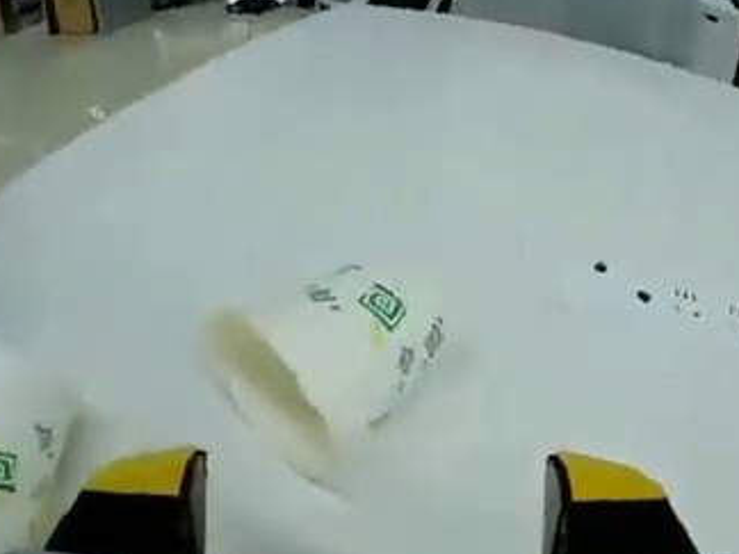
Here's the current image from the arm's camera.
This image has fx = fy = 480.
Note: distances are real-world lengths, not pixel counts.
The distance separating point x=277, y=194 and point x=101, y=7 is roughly 448.4 cm.
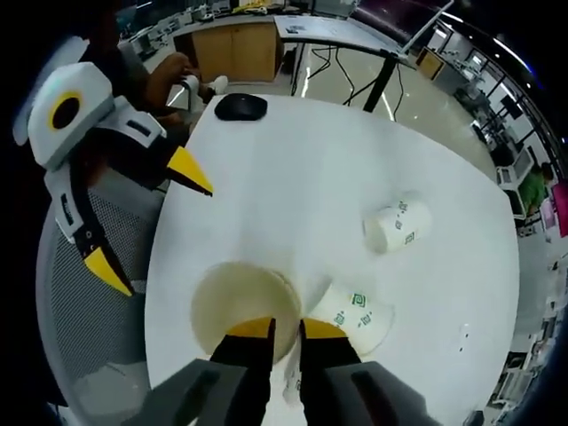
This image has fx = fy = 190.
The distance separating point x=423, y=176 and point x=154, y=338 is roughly 54.8 cm.
